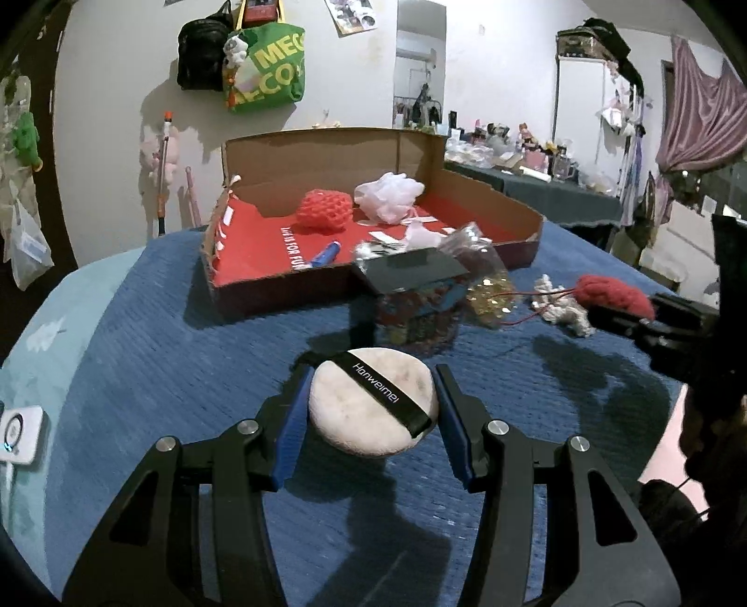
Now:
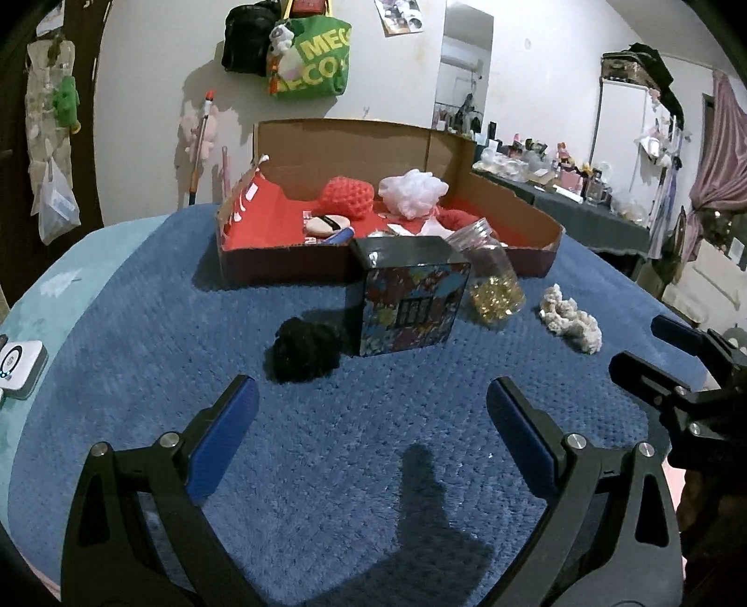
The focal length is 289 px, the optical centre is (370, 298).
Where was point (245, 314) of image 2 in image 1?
[248, 349]
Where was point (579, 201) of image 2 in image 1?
[547, 180]
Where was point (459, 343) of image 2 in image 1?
[464, 348]
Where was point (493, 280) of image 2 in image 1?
[488, 282]
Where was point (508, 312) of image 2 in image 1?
[505, 310]
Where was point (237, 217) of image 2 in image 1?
[220, 246]
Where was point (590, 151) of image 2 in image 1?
[552, 128]
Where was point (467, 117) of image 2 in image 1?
[424, 107]
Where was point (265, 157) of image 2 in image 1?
[236, 177]
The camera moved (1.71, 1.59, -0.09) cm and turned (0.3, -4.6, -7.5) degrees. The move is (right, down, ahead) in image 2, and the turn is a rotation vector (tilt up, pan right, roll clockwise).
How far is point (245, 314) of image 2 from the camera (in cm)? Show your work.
In image 1: (248, 349)
Lens distortion: too large to triangulate
Depth ≈ 20.4 cm
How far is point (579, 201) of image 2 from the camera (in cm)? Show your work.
In image 1: (547, 180)
Lens distortion: too large to triangulate
Depth ≈ 94.9 cm
